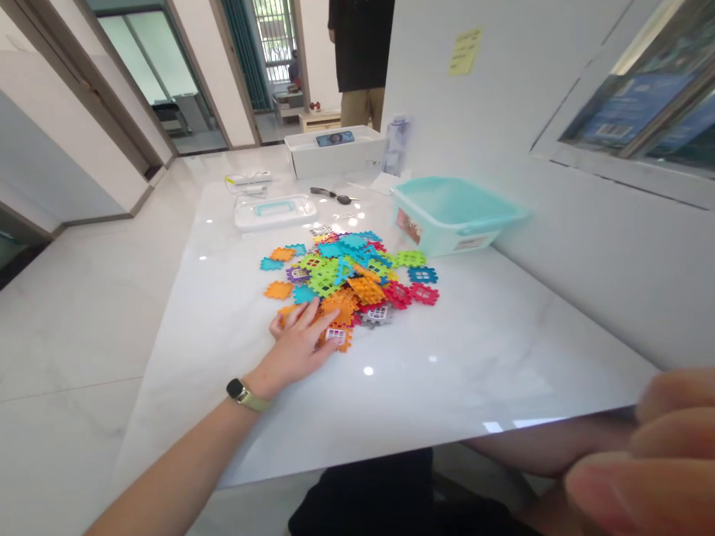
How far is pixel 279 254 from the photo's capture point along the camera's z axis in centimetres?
54.0

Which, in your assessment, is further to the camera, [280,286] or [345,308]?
[280,286]

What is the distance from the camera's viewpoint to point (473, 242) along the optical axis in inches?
21.06

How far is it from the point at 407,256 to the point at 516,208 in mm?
216

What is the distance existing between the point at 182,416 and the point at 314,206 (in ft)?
2.206

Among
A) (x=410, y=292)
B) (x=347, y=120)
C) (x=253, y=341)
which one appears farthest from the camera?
(x=347, y=120)

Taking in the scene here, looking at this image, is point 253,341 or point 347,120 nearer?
point 253,341

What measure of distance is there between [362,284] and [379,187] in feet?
1.842

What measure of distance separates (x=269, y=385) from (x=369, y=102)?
2.013 metres

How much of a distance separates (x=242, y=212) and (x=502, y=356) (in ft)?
2.421

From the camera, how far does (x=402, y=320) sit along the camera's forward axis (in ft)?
1.375

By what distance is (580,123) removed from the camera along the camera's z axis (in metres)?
0.407

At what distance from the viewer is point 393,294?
428mm

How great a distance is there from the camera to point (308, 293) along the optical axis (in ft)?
1.391

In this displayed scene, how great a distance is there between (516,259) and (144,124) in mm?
4079

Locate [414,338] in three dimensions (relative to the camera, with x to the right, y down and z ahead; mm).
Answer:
(85, 146, 394)

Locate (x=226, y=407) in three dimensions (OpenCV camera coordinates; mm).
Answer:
(-156, 219, 261)

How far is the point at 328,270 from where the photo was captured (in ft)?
1.439

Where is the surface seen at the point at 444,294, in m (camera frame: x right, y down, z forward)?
(0.153, 0.064, 0.472)

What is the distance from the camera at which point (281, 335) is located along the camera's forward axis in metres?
0.351

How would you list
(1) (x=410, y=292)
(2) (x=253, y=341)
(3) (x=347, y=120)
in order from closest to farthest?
1. (2) (x=253, y=341)
2. (1) (x=410, y=292)
3. (3) (x=347, y=120)

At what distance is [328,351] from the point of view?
34.2 cm
